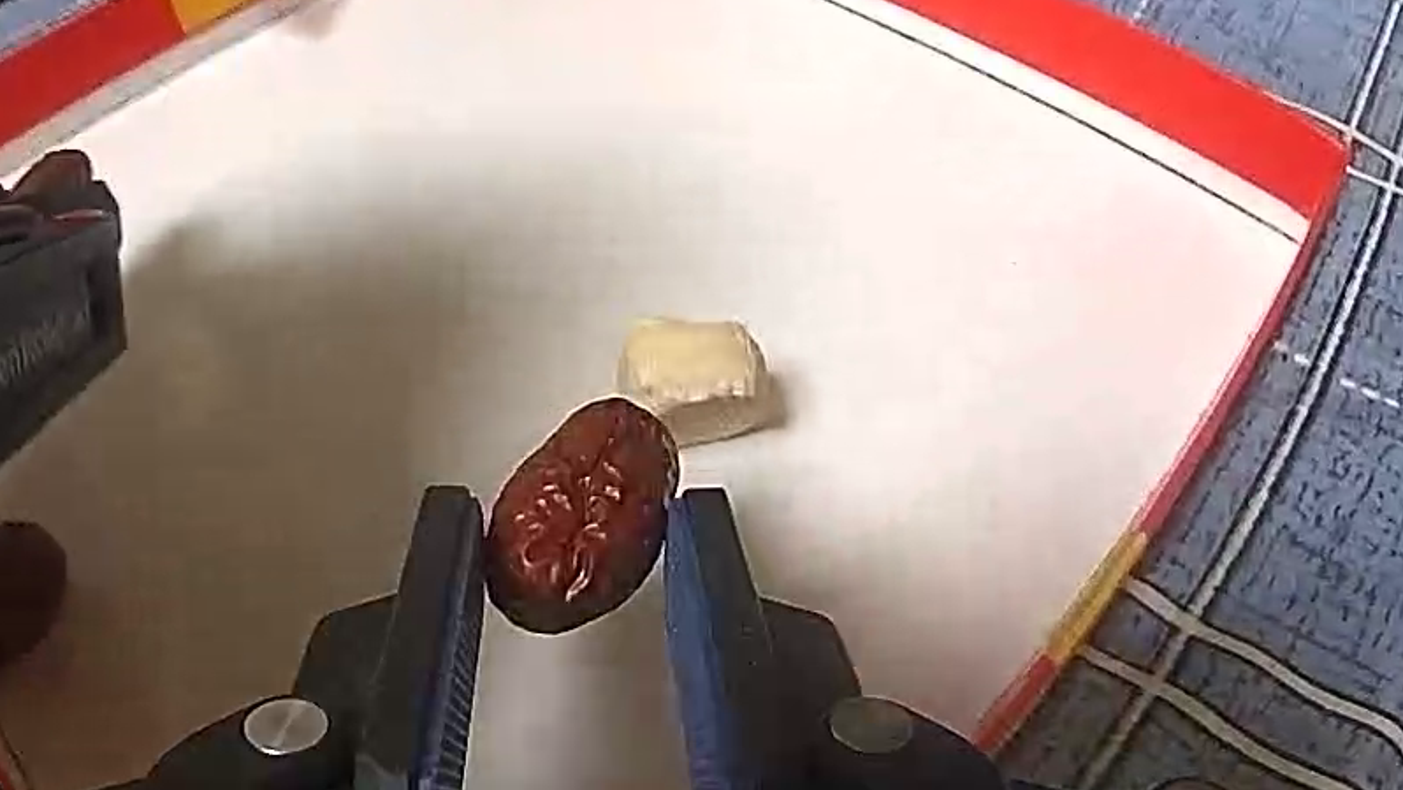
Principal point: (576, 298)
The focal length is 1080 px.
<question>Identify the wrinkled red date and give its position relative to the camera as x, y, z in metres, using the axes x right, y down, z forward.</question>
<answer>(0.002, 0.029, 0.109)</answer>
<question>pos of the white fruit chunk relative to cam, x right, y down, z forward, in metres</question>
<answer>(0.020, 0.017, 0.159)</answer>
